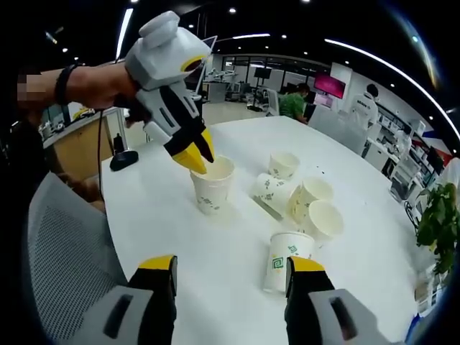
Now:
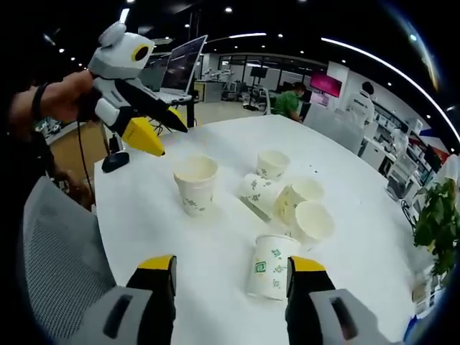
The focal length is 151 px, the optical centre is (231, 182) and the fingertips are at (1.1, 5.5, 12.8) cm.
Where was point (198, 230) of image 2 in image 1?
[214, 228]
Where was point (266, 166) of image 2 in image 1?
[278, 166]
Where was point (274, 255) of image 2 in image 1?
[290, 251]
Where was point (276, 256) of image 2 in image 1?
[293, 252]
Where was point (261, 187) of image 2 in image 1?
[274, 187]
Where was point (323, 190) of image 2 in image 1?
[332, 190]
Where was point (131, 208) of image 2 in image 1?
[141, 206]
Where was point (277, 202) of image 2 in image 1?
[290, 201]
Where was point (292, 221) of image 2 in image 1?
[304, 219]
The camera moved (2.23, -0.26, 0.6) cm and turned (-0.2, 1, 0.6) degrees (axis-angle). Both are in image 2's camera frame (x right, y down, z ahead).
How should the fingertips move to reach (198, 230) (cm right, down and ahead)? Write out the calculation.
Same point in image 1: (214, 228)
Lens distortion: small
Without the rotation = (214, 228) rotated by (0.2, -1, -0.6) degrees = (212, 228)
Disparity in x = 212 − 198 = 14 px
Pixels from centre = 212 − 231 = -19 px
Depth = (focal length × move right − pixels from centre × move ahead) ÷ disparity = (151 × 2.23 − (-19) × 0.6) ÷ 14 = (336.73 − (-11.4)) ÷ 14 = 348.13 ÷ 14 = 24.9 cm
Right of the camera ≈ -5.6 cm
Down from the camera ≈ 8.3 cm
Offset = (right, down, depth) − fingertips = (-5.6, 8.3, 24.9) − (1.1, 5.5, 12.8) = (-6.7, 2.8, 12.1) cm
Between the fingers? no
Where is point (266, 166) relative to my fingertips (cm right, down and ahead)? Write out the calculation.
Same point in image 1: (278, 166)
Lens distortion: small
Without the rotation = (278, 166) rotated by (0.2, -1, -0.6) degrees = (275, 165)
Disparity in x = 275 − 266 = 9 px, too small to triangulate
Depth by eye ≈ 30.7 cm
Right of the camera ≈ 7.3 cm
Down from the camera ≈ -3.4 cm
Offset = (right, down, depth) − fingertips = (7.3, -3.4, 30.7) − (1.1, 5.5, 12.8) = (6.2, -8.9, 17.9) cm
Between the fingers? no
